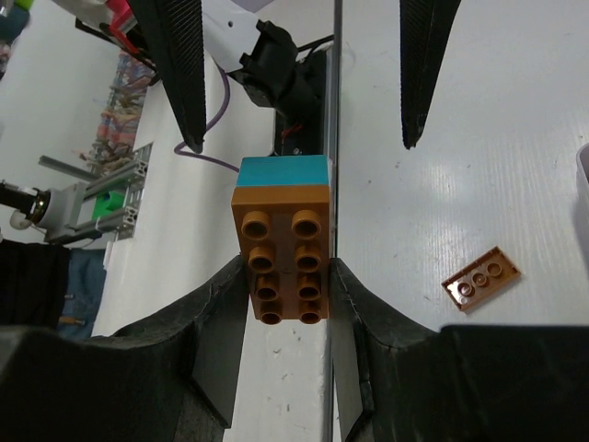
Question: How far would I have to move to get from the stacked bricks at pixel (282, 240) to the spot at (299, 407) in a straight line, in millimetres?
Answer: 361 mm

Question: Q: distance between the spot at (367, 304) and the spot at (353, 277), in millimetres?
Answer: 23 mm

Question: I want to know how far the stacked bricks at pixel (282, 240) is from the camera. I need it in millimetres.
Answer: 124 mm

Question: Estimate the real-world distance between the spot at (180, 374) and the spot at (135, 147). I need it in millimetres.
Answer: 978 mm

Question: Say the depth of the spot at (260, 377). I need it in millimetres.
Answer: 466 mm

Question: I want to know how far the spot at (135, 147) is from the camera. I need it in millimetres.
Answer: 929 mm

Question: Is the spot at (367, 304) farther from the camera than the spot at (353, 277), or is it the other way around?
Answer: the spot at (353, 277)

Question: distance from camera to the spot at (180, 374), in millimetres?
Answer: 66 mm

